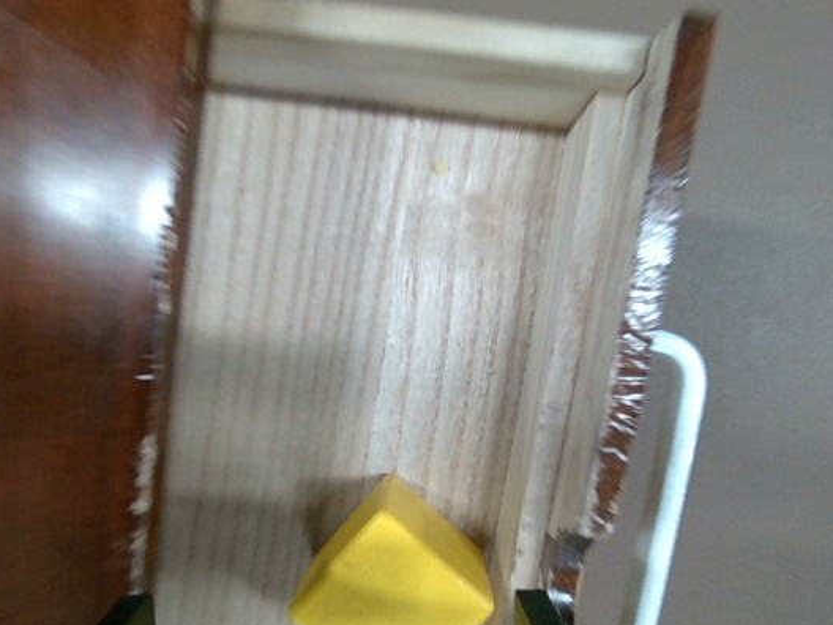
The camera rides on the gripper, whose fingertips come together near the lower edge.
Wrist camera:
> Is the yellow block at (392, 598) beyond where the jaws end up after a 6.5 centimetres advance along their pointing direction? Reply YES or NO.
NO.
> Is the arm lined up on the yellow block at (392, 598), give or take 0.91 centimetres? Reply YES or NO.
NO.
